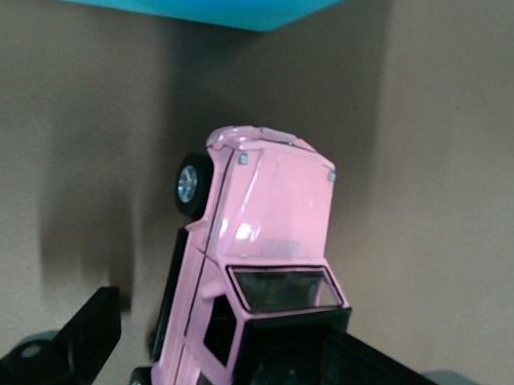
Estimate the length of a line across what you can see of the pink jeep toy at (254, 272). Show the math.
Physical size ≈ 5.8 cm
Edges: (174, 254), (343, 292)
Size in pixels = √((343 - 174)² + (292 - 254)²) = 173 px
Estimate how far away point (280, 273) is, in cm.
11.4
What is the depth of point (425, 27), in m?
0.171
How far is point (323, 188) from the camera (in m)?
0.123
